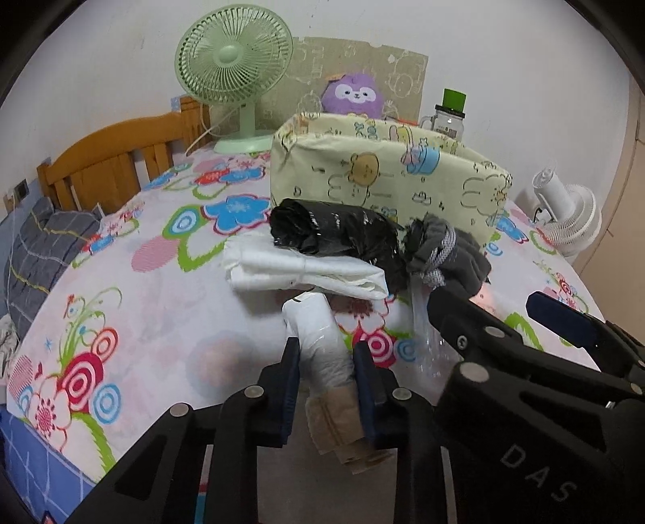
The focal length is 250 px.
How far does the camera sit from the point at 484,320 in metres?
0.073

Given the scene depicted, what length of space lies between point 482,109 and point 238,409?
82.0 cm

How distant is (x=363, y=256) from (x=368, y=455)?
105mm

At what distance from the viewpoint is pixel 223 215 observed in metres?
0.249

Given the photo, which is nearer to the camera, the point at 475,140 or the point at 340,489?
the point at 340,489

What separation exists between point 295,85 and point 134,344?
638mm

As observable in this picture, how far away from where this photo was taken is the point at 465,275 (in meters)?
0.133

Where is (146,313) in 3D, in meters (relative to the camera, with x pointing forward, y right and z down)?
(0.151, -0.135, 0.025)

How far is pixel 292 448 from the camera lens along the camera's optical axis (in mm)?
103

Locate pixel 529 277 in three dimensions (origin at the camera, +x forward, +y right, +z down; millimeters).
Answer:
(212, 233, -4)

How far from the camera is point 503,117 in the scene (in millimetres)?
473

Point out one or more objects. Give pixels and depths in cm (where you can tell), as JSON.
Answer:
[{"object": "grey checked quilt", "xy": [40, 246]}, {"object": "counter", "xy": [161, 306], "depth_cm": 15.8}, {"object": "black plastic roll", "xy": [335, 234], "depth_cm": 12.5}, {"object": "folded white cloth", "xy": [306, 274], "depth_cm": 12.6}]

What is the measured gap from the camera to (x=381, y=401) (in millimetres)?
69

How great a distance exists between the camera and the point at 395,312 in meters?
0.170

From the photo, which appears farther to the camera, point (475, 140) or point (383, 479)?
point (475, 140)

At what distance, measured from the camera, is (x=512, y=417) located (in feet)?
0.109

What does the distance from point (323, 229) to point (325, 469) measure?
120mm

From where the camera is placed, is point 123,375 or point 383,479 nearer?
point 383,479
